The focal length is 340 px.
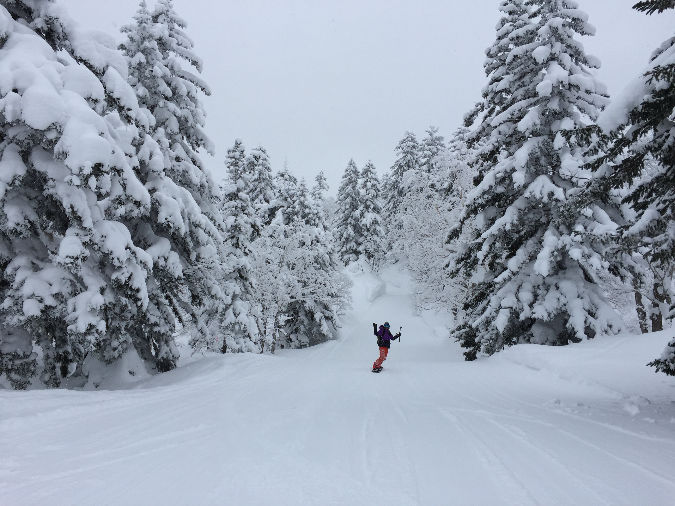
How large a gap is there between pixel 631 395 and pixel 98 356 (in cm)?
1188

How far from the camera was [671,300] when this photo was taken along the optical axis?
486 inches

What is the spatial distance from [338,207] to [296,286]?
3332 cm

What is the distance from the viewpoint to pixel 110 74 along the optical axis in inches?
300

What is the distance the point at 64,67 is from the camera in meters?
6.85

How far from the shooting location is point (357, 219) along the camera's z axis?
43312 millimetres

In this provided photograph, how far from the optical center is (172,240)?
10547 mm

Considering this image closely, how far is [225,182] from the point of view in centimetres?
2592

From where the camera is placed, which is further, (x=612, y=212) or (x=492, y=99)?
(x=492, y=99)

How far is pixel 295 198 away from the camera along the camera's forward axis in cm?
3016

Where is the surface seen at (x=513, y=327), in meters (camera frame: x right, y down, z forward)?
(5.72, 2.42, 11.19)

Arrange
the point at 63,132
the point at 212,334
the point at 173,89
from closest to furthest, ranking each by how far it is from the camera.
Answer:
the point at 63,132, the point at 173,89, the point at 212,334

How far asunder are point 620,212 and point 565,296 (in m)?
2.78

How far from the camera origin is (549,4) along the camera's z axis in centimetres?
1084

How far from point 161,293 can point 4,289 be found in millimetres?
3898

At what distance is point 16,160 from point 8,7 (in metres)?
3.68

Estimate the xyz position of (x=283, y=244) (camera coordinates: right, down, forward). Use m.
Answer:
(-3.47, -0.56, 22.09)

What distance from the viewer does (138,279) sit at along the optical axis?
754cm

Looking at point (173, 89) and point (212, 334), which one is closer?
point (173, 89)

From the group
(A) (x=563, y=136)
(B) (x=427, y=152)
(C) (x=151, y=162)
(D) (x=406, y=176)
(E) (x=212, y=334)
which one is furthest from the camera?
(B) (x=427, y=152)

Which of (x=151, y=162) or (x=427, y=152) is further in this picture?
(x=427, y=152)

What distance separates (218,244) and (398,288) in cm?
3234

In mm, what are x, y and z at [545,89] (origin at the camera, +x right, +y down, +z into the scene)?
(5936, -4658, 9820)
